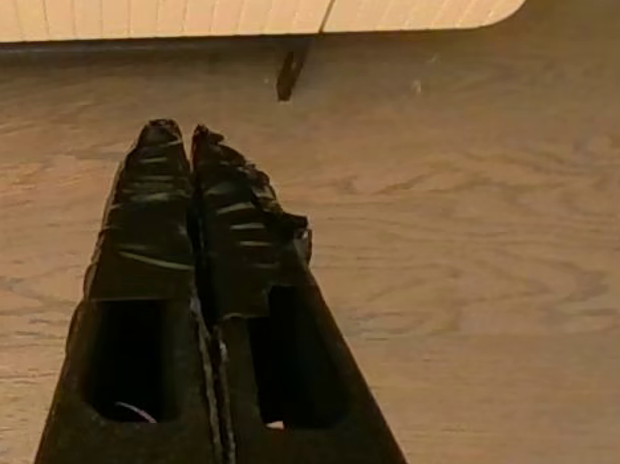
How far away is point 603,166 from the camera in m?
0.845

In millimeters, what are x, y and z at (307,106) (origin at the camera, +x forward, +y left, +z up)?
(812, 5, 116)

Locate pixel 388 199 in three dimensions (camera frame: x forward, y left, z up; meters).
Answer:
(0.795, -0.065, 0.029)

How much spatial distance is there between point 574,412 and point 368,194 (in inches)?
9.47

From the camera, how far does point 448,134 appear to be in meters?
0.828

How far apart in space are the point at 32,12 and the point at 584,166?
1.674ft

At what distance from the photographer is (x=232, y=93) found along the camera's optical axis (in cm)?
80.3

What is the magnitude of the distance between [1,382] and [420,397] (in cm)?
34.1

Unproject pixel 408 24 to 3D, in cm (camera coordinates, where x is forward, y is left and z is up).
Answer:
(70.6, -7.3, 16.4)

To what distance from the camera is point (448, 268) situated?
0.783 m

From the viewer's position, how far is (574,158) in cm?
84.3

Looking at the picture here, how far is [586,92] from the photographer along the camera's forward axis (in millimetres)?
870

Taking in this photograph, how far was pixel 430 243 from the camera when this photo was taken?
78.8 cm

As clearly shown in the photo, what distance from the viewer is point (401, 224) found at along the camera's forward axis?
788mm

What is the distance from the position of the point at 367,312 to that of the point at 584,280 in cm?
19.0

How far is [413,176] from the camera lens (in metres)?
0.807

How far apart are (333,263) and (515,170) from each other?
0.191 m
